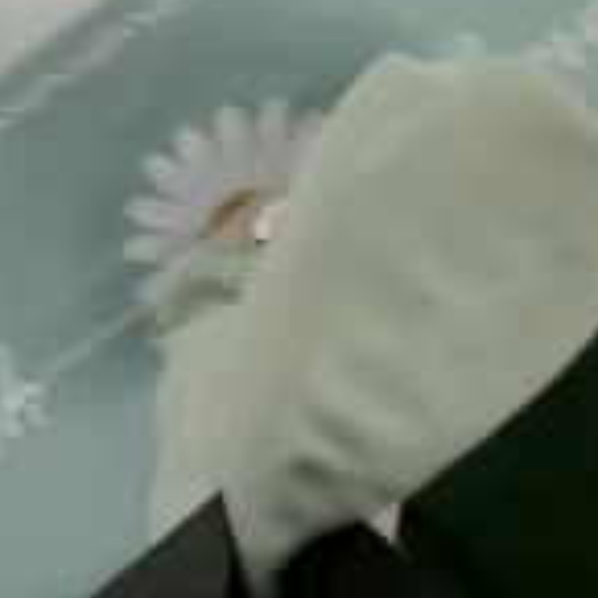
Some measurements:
Give the depth of the surface at (76, 435) relative to the camera.
Answer: 45.7 centimeters.
dist the surface at (105, 2) to the surface at (208, 167)?
Answer: 9.1 centimeters.
The surface at (208, 167) is how far from the camera?
Answer: 44.3 centimeters.
What's the range from the camera to the surface at (175, 146)?
Answer: 44.2 centimeters.
